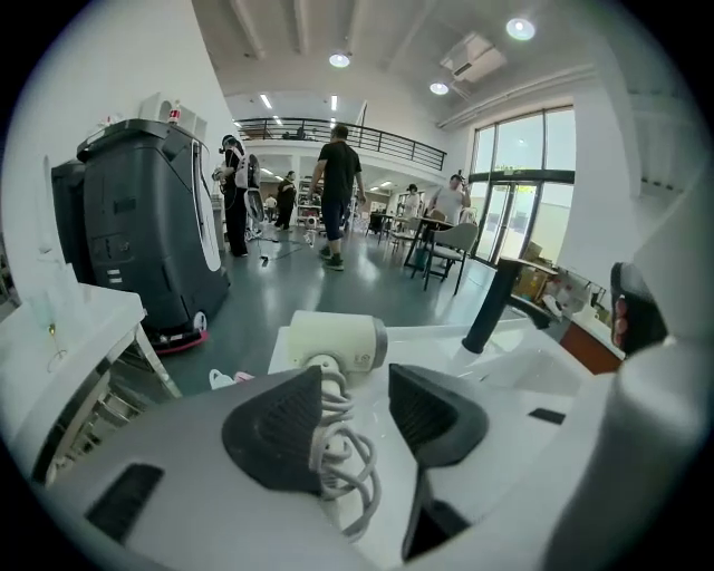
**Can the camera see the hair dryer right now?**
Yes.

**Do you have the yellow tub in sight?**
No.

